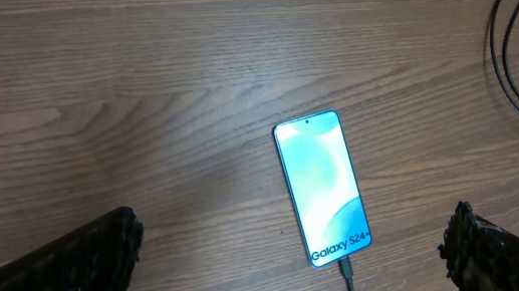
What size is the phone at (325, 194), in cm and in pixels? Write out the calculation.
Physical size: about 15.7 cm
Endpoints: (304, 117), (342, 257)
Size in the image = sqrt((342 - 304)^2 + (257 - 117)^2) = 145 px
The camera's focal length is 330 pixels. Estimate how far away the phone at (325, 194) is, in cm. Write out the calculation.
Distance from the camera = focal length * physical size / size in the image = 330 * 15.7 / 145 = 35.7 cm
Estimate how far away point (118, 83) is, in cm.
30.9
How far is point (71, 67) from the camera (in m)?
0.299
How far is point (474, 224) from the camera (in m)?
0.086
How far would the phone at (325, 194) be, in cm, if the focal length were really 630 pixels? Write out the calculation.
Distance from the camera = focal length * physical size / size in the image = 630 * 15.7 / 145 = 68.2 cm
